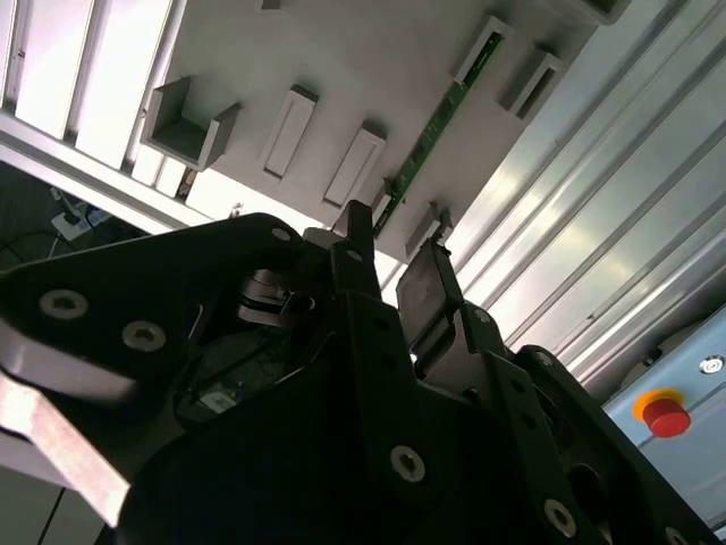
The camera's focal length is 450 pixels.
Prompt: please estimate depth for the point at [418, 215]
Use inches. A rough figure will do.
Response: 12 inches

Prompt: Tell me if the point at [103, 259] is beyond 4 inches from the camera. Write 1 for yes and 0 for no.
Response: 0

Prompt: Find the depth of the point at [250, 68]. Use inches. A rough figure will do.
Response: 10 inches

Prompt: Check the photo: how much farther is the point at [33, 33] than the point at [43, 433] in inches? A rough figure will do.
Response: 8 inches

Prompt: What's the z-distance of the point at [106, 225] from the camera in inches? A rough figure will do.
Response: 49 inches

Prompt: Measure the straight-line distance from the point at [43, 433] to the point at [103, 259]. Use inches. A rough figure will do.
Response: 1 inch

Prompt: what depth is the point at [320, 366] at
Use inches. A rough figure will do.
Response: 3 inches

